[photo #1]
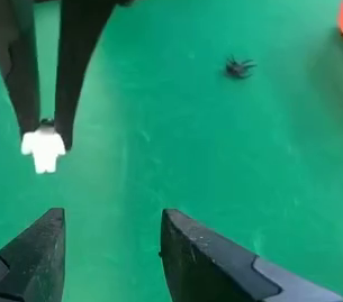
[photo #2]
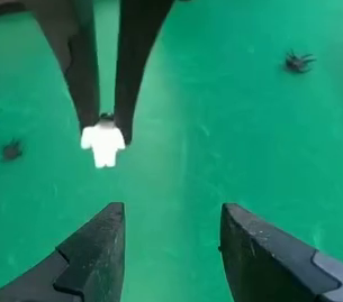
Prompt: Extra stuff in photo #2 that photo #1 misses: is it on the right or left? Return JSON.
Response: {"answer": "left"}

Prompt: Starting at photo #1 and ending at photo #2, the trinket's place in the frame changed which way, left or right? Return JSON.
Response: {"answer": "right"}

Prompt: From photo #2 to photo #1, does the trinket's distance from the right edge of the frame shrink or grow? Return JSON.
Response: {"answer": "grow"}

